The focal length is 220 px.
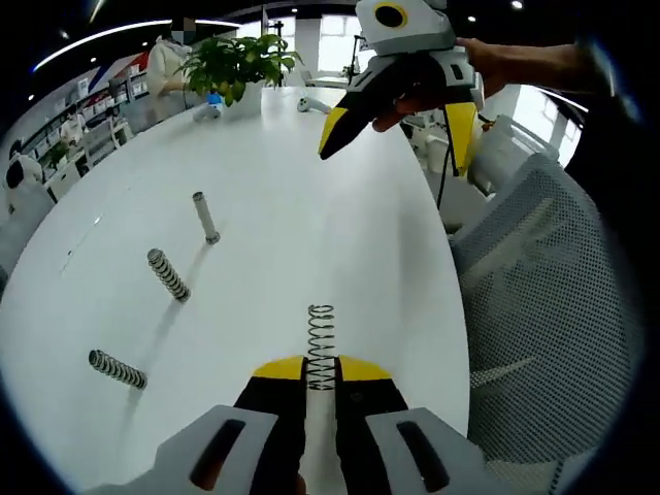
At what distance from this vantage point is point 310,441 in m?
0.105

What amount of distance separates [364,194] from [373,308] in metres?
0.171

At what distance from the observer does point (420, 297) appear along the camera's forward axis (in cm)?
18.5

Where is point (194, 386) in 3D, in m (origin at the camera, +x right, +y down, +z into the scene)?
(-0.097, 0.096, 0.120)

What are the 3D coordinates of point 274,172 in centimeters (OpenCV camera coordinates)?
(-7.7, -13.1, 31.6)

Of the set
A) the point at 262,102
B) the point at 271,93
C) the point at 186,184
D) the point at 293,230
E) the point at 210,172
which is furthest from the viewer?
the point at 271,93

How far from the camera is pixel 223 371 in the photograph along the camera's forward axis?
0.132 meters

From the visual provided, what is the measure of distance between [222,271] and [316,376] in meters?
0.128

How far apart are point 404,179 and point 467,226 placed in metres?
0.144

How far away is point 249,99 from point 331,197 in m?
0.563

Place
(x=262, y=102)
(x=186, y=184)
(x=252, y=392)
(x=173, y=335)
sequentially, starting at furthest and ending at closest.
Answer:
(x=262, y=102) > (x=186, y=184) > (x=173, y=335) > (x=252, y=392)

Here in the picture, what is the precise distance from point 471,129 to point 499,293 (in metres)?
0.175

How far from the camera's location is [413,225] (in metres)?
0.252

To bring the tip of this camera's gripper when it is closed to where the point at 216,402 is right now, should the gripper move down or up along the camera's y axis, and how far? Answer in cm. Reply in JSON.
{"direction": "down", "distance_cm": 4.5}

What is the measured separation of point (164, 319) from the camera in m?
0.151

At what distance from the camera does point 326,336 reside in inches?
6.19

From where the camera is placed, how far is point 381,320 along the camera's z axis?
0.555ft

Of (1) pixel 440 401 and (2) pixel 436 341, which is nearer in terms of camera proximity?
(1) pixel 440 401

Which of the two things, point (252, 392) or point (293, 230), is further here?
point (293, 230)

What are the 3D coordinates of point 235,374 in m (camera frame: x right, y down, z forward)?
(-0.064, 0.085, 0.132)

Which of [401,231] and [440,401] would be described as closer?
[440,401]

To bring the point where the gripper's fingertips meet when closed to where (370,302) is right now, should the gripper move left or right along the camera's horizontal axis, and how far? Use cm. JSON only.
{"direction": "right", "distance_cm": 3.6}

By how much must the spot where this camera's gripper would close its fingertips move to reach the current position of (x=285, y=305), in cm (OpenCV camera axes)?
(-3.6, -1.8, 5.7)

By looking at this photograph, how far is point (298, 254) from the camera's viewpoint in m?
0.210

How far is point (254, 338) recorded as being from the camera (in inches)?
5.99

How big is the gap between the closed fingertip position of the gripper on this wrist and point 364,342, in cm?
4.9

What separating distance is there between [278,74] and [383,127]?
0.659 metres
